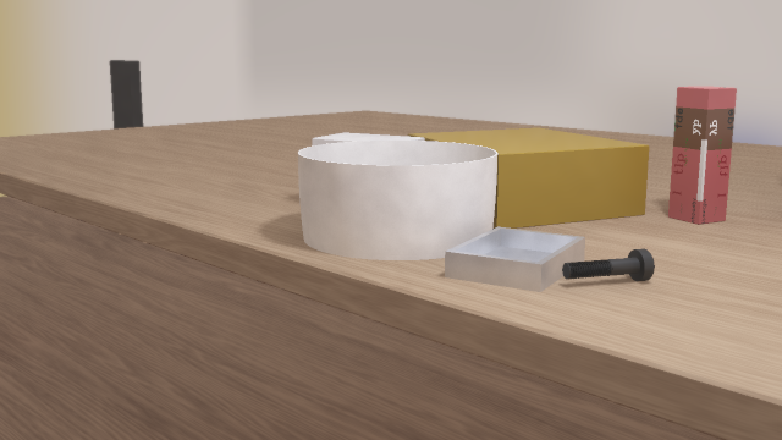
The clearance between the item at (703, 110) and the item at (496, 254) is 192 millimeters.
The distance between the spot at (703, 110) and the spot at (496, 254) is 265 millimeters.
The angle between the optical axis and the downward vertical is 78 deg.
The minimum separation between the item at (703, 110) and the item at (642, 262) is 208 millimeters.
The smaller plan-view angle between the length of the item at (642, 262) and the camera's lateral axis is 16 deg.
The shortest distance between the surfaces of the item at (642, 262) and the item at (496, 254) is 6 millimeters.
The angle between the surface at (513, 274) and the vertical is 0 deg.
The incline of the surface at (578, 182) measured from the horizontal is 90 deg.
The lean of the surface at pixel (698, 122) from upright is 0 deg.
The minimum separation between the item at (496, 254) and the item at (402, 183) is 11 millimeters.
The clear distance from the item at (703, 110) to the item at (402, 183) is 193 millimeters.
